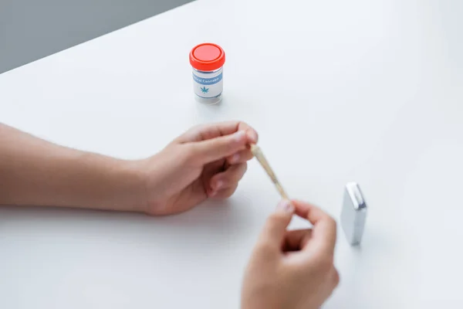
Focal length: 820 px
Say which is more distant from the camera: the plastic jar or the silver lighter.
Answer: the plastic jar
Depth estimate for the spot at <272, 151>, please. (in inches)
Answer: 34.9 inches
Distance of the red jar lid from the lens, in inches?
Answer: 36.1 inches
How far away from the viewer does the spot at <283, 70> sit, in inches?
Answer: 38.4 inches
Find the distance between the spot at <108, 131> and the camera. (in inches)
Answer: 35.8 inches
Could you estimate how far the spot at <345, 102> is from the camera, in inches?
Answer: 36.8 inches
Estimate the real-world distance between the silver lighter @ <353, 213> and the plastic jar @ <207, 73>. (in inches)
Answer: 9.7 inches
